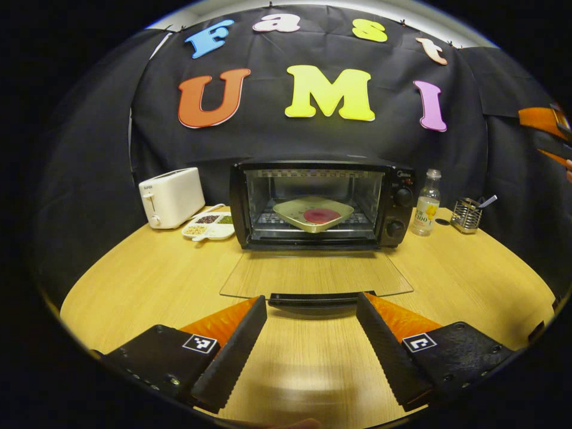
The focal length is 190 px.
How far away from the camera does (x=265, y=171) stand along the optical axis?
11.97 inches

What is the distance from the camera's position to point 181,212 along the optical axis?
0.49 meters

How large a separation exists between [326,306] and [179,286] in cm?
24.7

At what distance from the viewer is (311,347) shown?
0.18 m

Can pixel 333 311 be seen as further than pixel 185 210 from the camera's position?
No

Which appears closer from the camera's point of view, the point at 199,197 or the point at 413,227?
the point at 413,227

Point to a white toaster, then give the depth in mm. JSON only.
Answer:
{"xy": [171, 196], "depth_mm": 443}

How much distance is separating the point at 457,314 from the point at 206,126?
883 mm

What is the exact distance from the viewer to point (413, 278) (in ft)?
0.84

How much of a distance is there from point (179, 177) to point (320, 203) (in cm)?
39.8

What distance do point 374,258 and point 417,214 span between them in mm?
185

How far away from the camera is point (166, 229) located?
0.48m

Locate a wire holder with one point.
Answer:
(466, 215)

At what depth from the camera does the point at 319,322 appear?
0.707ft

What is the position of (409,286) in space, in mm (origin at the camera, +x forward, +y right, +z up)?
(243, 197, -135)

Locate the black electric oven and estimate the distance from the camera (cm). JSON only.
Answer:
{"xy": [320, 202], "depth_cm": 45.8}

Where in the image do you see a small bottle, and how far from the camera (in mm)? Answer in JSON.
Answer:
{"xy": [426, 204], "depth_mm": 353}

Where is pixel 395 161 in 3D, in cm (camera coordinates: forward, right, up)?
(61.2, 41.1, 23.6)

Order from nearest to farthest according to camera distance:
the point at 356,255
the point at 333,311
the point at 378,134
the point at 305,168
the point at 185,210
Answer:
the point at 333,311 < the point at 305,168 < the point at 356,255 < the point at 185,210 < the point at 378,134

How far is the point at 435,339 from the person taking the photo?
4.9 cm

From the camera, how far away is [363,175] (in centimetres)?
29.6
